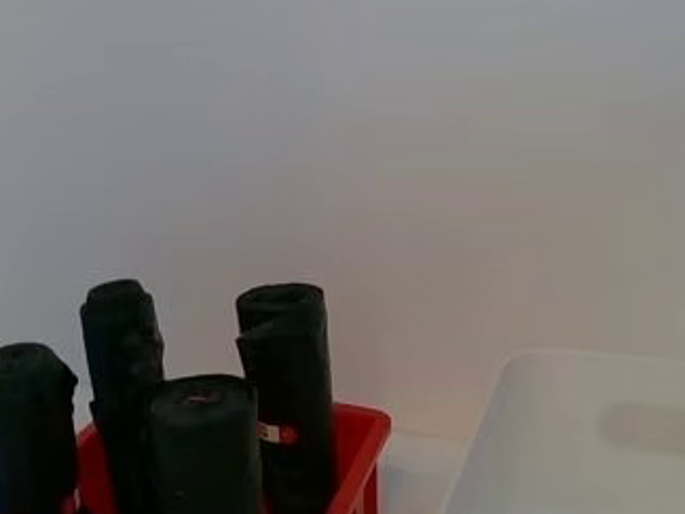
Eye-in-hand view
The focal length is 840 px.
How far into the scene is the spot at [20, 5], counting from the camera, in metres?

0.605 m

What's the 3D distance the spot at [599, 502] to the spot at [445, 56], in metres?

0.291 m

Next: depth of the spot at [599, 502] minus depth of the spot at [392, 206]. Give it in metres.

-0.076 m

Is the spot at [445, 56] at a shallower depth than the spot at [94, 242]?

Yes

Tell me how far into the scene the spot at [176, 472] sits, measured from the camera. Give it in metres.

0.327 m

